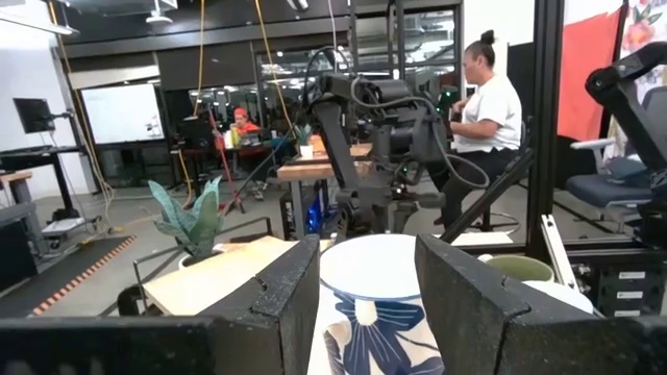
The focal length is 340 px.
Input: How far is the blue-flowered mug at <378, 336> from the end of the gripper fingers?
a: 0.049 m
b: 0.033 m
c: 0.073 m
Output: c
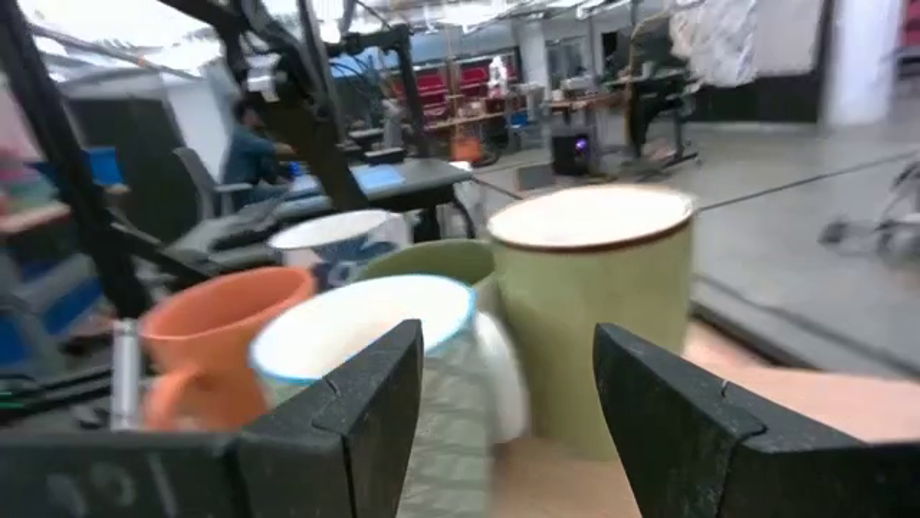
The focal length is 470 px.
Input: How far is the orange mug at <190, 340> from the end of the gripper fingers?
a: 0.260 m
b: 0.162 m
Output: b
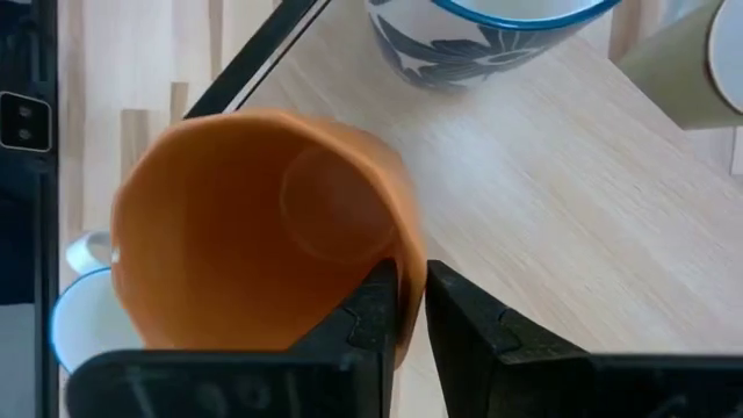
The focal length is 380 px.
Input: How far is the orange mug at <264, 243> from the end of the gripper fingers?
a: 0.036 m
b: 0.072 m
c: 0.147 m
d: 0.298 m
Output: b
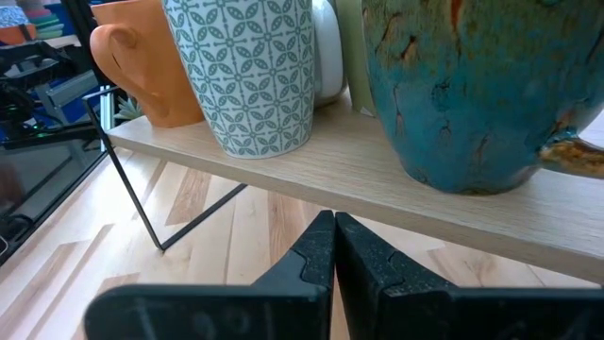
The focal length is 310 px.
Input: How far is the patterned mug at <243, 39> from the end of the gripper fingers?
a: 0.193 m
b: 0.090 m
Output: b
